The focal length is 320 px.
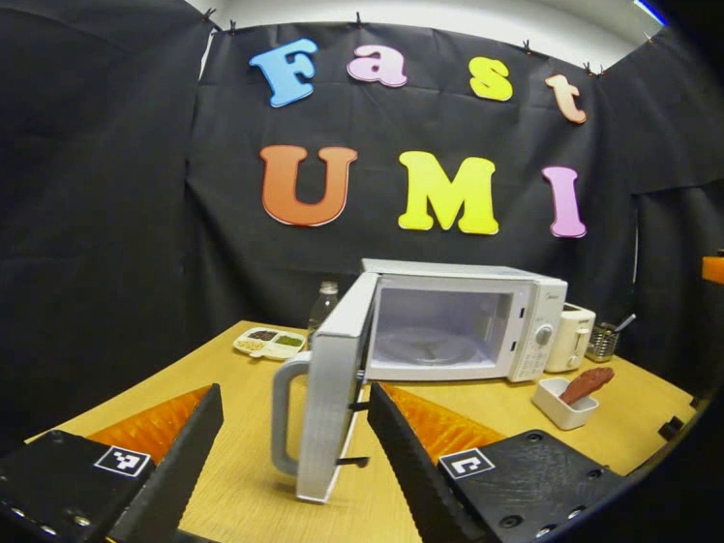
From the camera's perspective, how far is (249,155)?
2.925 feet

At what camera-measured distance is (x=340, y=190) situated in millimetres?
935

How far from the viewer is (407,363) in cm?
60.2

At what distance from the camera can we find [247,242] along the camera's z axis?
91.0cm

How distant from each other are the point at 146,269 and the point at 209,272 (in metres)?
0.227

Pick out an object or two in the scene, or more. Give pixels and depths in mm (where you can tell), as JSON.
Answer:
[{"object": "microwave", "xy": [464, 321]}, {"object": "table", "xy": [251, 481], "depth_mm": 260}, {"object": "compartmented food tray", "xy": [268, 343], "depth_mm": 683}]

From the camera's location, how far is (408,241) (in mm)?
964

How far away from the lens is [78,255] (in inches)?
20.21

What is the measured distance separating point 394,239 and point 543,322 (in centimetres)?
55.6

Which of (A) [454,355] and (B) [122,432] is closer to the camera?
(B) [122,432]

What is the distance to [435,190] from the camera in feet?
3.150

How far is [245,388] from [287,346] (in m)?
0.213

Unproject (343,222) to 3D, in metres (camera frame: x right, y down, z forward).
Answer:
(-0.056, -0.172, 0.941)

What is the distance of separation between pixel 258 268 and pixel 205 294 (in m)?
0.218

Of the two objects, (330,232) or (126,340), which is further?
(330,232)

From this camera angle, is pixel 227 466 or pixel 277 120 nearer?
pixel 227 466

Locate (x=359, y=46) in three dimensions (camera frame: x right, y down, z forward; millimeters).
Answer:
(42, -966, 895)

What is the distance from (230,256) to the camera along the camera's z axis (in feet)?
3.001
